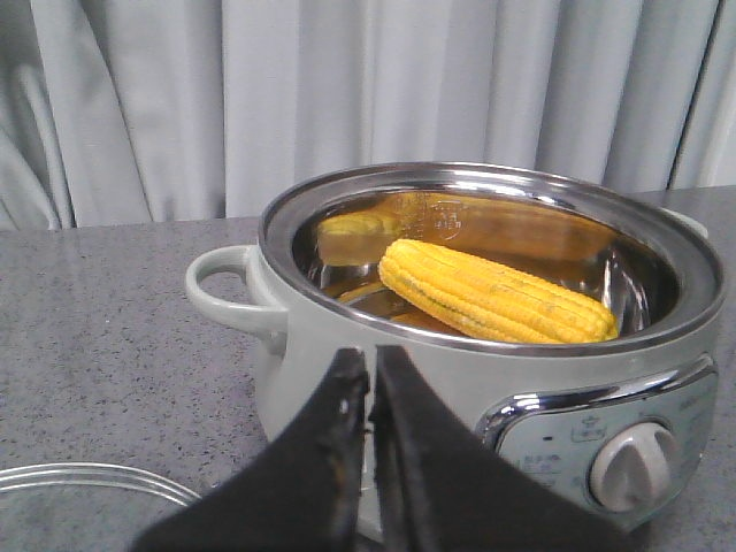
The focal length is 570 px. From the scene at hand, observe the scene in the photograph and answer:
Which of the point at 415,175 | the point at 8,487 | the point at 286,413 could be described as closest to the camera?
the point at 286,413

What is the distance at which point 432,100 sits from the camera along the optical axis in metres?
0.66

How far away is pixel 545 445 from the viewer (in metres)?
0.21

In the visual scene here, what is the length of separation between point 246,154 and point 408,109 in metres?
0.19

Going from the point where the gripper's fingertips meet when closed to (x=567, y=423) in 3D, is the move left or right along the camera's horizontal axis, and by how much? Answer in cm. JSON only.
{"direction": "right", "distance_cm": 7.5}

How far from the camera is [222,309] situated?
25.2cm

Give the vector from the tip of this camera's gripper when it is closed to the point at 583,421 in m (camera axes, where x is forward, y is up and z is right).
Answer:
(0.099, -0.030, 0.081)

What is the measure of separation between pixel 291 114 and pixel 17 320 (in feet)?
1.08

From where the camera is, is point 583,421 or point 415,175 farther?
point 415,175

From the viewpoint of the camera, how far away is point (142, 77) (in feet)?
1.97

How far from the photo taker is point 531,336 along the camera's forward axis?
32.2 cm

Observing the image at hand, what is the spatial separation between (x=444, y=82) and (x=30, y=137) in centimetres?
45.1

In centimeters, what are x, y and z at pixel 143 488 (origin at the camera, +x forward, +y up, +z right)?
(31.8, -13.1, -12.5)

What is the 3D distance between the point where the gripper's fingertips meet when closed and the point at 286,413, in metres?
0.16

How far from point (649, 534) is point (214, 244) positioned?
46.4cm

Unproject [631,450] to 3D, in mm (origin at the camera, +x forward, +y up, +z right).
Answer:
(220, -76, 101)

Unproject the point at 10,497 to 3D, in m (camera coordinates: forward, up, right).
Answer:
(0.309, -0.132, -0.194)

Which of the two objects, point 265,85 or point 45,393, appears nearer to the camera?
point 45,393

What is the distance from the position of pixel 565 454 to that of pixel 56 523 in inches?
10.08

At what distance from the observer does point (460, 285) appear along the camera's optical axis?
1.169 ft

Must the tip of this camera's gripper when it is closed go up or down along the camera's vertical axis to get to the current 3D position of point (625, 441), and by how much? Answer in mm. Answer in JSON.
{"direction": "down", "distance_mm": 39}

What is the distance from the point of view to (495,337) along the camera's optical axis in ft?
1.10

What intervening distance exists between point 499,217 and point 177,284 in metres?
0.30

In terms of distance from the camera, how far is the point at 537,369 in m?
0.21

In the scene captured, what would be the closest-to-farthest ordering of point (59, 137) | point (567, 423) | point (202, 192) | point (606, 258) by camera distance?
point (567, 423) < point (606, 258) < point (59, 137) < point (202, 192)

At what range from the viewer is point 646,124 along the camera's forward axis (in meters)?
0.79

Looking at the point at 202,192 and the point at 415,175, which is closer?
the point at 415,175
